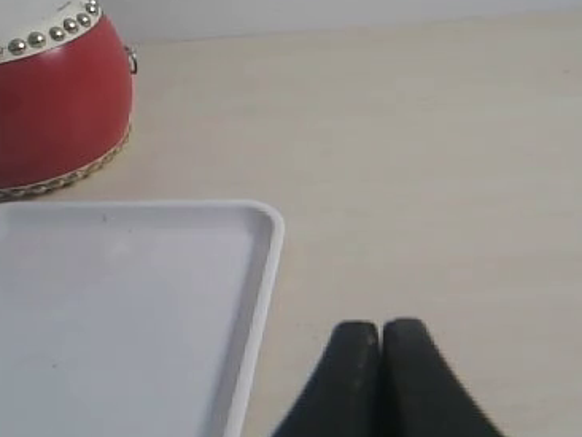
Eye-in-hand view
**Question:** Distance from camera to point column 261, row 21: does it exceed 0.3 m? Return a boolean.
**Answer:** true

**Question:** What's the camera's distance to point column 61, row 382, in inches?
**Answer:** Roughly 15.0 in.

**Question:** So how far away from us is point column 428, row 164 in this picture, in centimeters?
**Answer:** 48.8 cm from the camera.

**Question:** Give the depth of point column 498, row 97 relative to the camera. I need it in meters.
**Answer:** About 0.545 m.

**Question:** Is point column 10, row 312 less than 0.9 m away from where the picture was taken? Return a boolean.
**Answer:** true

